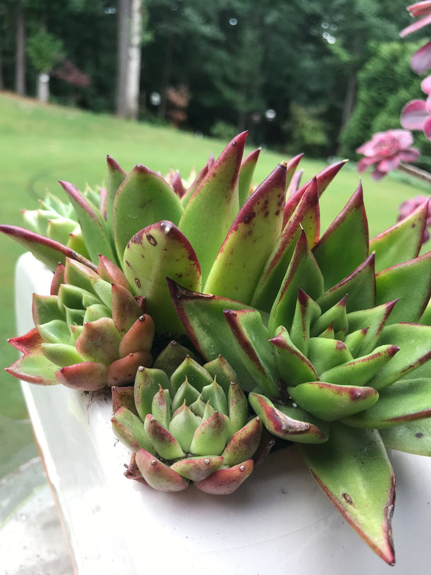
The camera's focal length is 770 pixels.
(1) Please tell me the depth of the green fleshy leaf located at [213, 206] as seen from the camera. [m] Digits only.
Solution: 0.344
(2) Please tell me the depth of the green succulent rosette located at [188, 427] as seen from the camera. [m] Digits only.
Solution: 0.302
(3) Please tell me the depth of the pink flower located at [386, 152] as seen from the camera. [m] Digits only.
Solution: 0.509
(4) Please tell me the depth of the surface at [110, 379] as seen from the camera. [m] Digits only.
Solution: 0.342
(5) Please tell me the depth of the surface at [113, 487] as seen from the camera. [m] Digits only.
Solution: 0.322
(6) Please tell me the depth of the surface at [222, 277] as seen from the camera. [m] Digits only.
Solution: 0.339
(7) What's the spatial distance between the green succulent rosette located at [188, 427] and the pink flower located at [386, 152] (m)? Digits only.
Solution: 0.281
(8) is the surface at [32, 341] closer than 0.2 m to the camera
Solution: No
